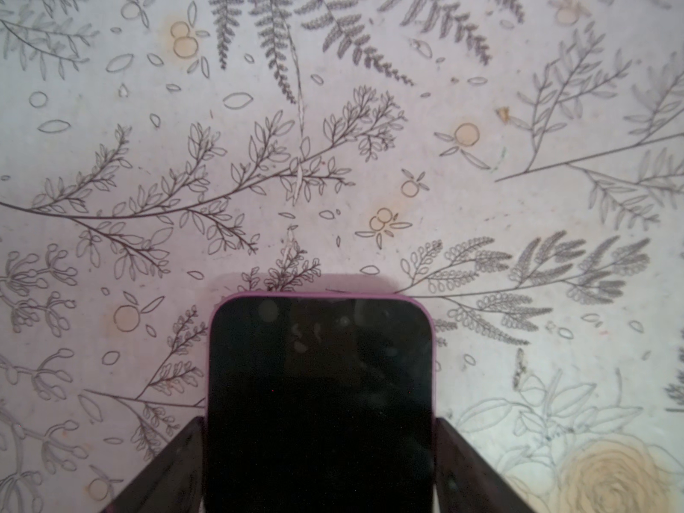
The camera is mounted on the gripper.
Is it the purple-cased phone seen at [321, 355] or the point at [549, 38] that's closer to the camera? The purple-cased phone seen at [321, 355].
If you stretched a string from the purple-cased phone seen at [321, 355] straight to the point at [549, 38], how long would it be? Approximately 13.4cm.
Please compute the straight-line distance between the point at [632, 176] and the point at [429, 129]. Approximately 7.4cm.
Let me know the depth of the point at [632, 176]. Approximately 11.2cm.
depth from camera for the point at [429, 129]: Approximately 10.8cm.
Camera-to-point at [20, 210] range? Approximately 9.5cm.
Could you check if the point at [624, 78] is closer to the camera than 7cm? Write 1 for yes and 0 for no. 0
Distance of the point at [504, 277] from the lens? Approximately 10.6cm.
